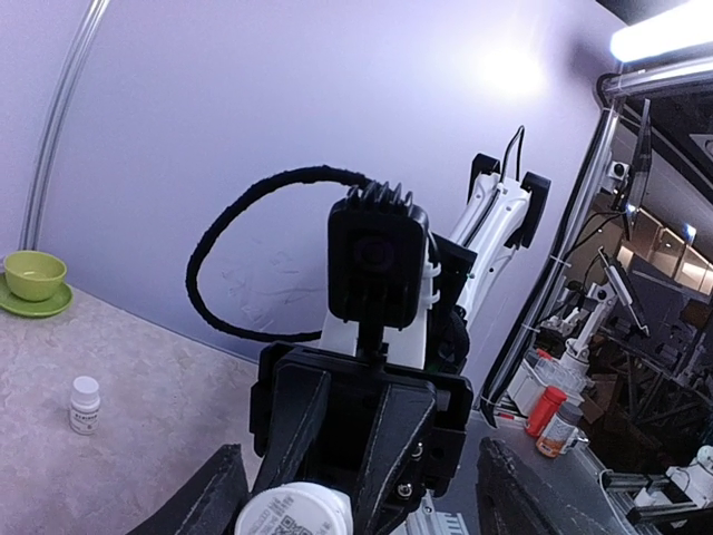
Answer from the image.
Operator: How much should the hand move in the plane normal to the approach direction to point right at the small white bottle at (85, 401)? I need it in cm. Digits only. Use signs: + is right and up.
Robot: -27.6, -17.3
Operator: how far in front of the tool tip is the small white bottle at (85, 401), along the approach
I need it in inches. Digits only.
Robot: 6.4
